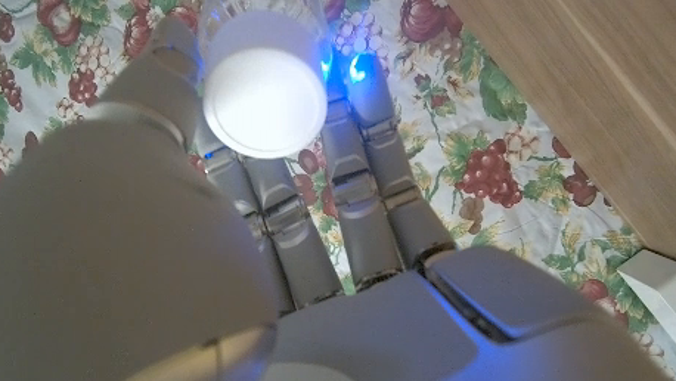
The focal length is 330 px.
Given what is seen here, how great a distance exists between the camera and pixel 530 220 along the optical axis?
1.602ft

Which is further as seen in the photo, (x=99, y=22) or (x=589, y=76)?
(x=99, y=22)

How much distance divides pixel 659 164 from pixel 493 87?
0.196 metres

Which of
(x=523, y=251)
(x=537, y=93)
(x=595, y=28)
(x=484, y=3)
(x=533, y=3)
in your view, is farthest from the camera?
(x=523, y=251)

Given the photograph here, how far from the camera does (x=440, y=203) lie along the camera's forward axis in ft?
1.604

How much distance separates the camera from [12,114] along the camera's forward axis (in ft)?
1.784

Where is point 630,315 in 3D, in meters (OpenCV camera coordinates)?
(0.420, 0.167, 0.497)

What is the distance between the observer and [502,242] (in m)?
0.491

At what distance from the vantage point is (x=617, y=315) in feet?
1.636

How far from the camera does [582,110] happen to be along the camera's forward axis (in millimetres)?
383

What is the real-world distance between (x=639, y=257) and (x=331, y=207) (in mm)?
425

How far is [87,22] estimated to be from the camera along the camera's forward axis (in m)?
0.518

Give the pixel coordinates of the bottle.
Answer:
(266, 30)

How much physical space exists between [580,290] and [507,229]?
13.6cm

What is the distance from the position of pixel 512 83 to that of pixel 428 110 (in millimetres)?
111

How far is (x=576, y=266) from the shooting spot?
492 millimetres

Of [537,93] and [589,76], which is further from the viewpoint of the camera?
[537,93]

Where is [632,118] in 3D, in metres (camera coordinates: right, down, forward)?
(0.270, -0.059, 0.330)
